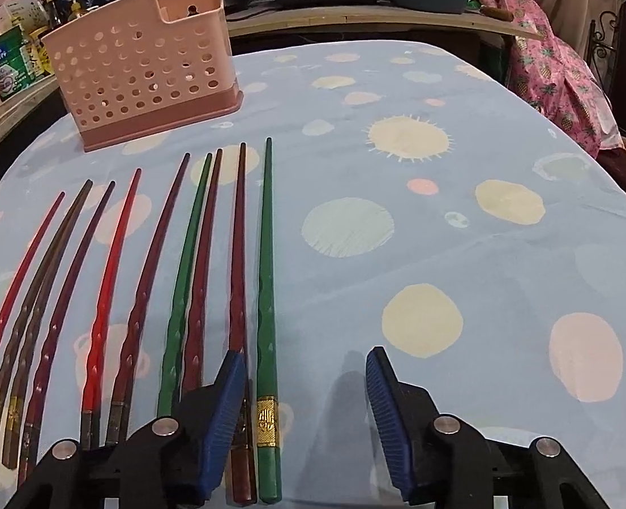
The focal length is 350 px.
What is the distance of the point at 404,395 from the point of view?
3.48 inches

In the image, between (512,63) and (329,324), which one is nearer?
(329,324)

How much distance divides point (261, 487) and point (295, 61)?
1.543 feet

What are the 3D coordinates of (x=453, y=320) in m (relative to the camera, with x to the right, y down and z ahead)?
(0.061, 0.028, 0.141)

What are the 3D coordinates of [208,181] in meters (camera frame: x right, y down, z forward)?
(-0.073, -0.051, 0.233)

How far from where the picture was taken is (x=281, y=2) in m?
0.71

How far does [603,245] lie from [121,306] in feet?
0.92

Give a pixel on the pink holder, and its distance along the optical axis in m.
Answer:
(146, 74), 0.274 m

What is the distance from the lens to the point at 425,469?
0.06 m

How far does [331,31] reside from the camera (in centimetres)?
62.1

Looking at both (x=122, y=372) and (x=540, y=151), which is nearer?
(x=122, y=372)

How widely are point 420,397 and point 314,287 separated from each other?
3.25 inches

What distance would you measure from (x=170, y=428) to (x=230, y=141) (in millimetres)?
244

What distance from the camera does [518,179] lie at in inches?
8.11

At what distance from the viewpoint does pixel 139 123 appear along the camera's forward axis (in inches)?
12.08

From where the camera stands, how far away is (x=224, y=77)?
0.30 m

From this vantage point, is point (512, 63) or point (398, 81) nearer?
point (398, 81)

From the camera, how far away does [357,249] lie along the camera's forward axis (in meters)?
0.17
